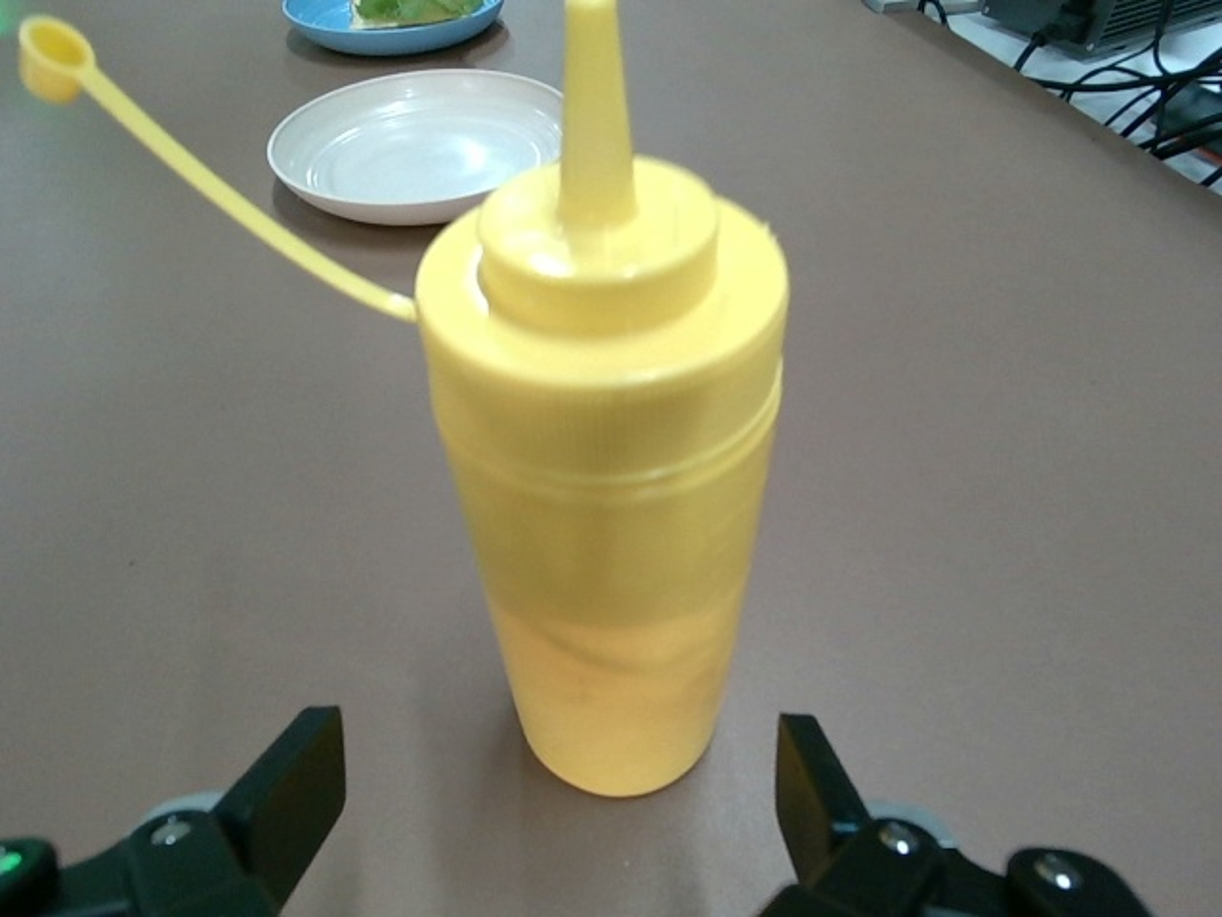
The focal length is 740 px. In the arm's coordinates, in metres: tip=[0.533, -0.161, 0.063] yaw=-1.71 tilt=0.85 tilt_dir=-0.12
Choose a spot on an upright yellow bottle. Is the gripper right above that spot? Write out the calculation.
Upright yellow bottle: pixel (602, 480)
Where the gripper would land: (583, 820)
Error right in the image ~ 0.010 m
Error up in the image ~ 0.007 m
Image right, in the arm's axes = (cos(yaw), sin(yaw)) = (cos(-1.71), sin(-1.71)) = (-0.139, -0.990)
Image up, in the arm's axes = (-sin(yaw), cos(yaw)) = (0.990, -0.139)
Move = error right * image right + error up * image up = 0.010 * (-0.139, -0.990) + 0.007 * (0.990, -0.139) = (0.006, -0.011) m
Target = tip + move = (0.533, -0.161) + (0.006, -0.011) = (0.539, -0.172) m
Length of the move = sqrt(0.006**2 + (-0.011)**2) = 0.013 m
Lined up (within 0.02 m)? 0.013 < 0.02, so yes
